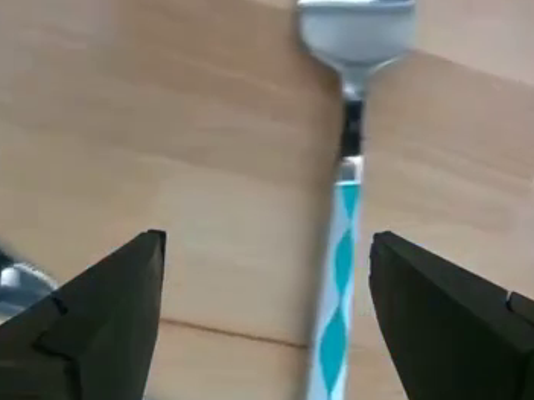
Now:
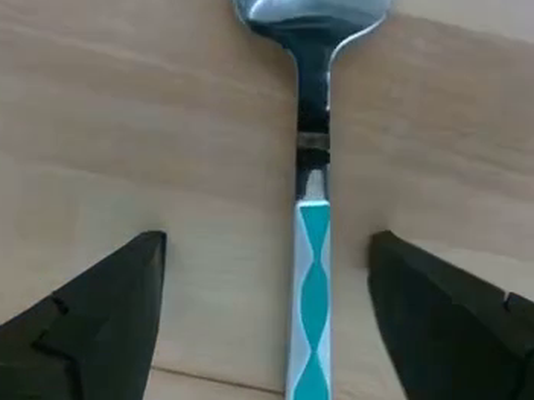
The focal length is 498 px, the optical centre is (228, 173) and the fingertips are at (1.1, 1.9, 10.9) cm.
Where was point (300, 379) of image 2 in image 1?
[326, 329]
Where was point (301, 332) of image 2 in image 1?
[332, 287]
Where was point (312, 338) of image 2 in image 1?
[339, 291]
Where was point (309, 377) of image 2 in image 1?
[333, 328]
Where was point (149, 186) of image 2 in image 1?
[217, 172]
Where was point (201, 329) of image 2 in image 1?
[238, 290]
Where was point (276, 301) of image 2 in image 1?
[307, 265]
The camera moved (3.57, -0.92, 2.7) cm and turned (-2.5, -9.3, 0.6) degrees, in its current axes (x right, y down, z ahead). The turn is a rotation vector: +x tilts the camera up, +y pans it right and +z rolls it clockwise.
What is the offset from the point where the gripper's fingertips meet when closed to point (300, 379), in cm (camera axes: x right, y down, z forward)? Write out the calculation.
Match in image 1: (326, 329)
Lens distortion: small
With the camera's turn undone = (326, 329) rotated by (2.5, 9.3, -0.6) degrees = (413, 311)
Disparity in x = 413 - 300 = 113 px
Pixels from centre = 413 - 228 = 185 px
Depth = (focal length * move right - pixels from centre * move ahead) / disparity = (498 * 3.57 - 185 * 2.7) / 113 = (1777.86 - 499.5) / 113 = 1278.36 / 113 = 11.3 cm
Right of the camera = (x - centre x) * depth / focal length = (300 - 228) * 11.3 / 498 = 1.6 cm
Down from the camera = (y - centre y) * depth / focal length = (379 - 173) * 11.3 / 498 = 4.7 cm
From the fingertips = (right, down, depth) - fingertips = (1.6, 4.7, 11.3) - (1.1, 1.9, 10.9) = (0.5, 2.8, 0.4) cm
If I closed now, would that point be between the fingertips? no
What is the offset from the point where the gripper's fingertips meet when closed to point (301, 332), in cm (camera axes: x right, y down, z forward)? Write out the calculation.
Match in image 1: (332, 287)
Lens distortion: small
With the camera's turn undone = (332, 287) rotated by (2.5, 9.3, -0.6) degrees = (420, 268)
Disparity in x = 420 - 301 = 119 px
Pixels from centre = 420 - 228 = 192 px
Depth = (focal length * move right - pixels from centre * move ahead) / disparity = (498 * 3.57 - 192 * 2.7) / 119 = (1777.86 - 518.4) / 119 = 1259.46 / 119 = 10.6 cm
Right of the camera = (x - centre x) * depth / focal length = (301 - 228) * 10.6 / 498 = 1.6 cm
Down from the camera = (y - centre y) * depth / focal length = (332 - 173) * 10.6 / 498 = 3.4 cm
From the fingertips = (right, down, depth) - fingertips = (1.6, 3.4, 10.6) - (1.1, 1.9, 10.9) = (0.5, 1.5, -0.3) cm
If I closed now, would that point be between the fingertips? maybe
